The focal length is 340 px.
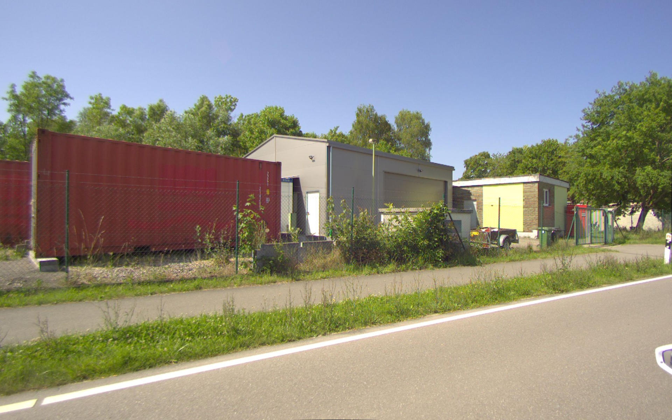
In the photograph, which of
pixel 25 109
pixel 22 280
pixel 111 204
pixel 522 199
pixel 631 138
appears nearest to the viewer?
pixel 22 280

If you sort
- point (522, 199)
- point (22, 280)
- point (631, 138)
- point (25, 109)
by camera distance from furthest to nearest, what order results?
point (25, 109), point (631, 138), point (522, 199), point (22, 280)

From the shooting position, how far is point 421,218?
10.5 metres

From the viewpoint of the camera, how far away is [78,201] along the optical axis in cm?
761

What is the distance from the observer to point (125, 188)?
8.28 metres

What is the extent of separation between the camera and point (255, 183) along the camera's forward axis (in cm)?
1071

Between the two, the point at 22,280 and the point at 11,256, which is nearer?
the point at 22,280

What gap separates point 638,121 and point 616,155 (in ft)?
9.46

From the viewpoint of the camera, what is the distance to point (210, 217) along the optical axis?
381 inches

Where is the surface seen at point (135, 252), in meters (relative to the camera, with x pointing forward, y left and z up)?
(8.91, 5.24, -1.00)

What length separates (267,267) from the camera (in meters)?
7.99

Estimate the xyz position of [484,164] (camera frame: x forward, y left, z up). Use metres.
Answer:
(71.59, -30.27, 9.59)

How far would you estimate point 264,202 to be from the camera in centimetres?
1093

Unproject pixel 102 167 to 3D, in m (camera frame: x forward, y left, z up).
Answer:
(7.94, 5.43, 1.01)

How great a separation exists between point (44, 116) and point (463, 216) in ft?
156

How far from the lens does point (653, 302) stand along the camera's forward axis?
599 cm

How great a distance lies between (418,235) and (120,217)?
773 centimetres

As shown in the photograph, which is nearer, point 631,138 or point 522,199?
point 522,199

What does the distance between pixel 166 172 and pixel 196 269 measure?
9.57 feet

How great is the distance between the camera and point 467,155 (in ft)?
241

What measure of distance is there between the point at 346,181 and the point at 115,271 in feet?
38.5

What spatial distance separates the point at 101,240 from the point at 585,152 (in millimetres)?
38779

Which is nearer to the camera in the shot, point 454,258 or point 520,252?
point 454,258
